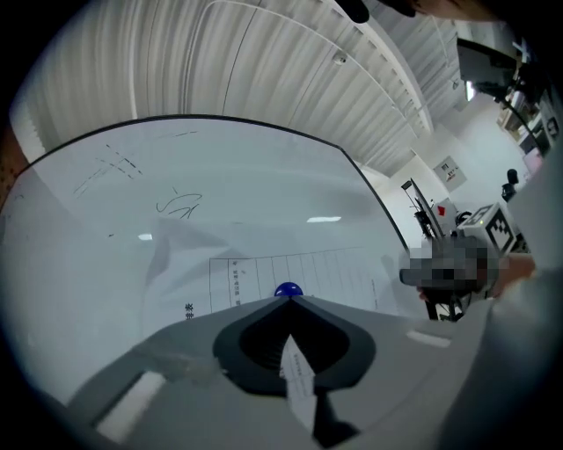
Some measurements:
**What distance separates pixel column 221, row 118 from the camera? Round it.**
Roughly 24 centimetres.

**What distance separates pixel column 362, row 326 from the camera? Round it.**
Roughly 5 centimetres.

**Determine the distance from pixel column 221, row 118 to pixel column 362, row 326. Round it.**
Close to 40 centimetres.

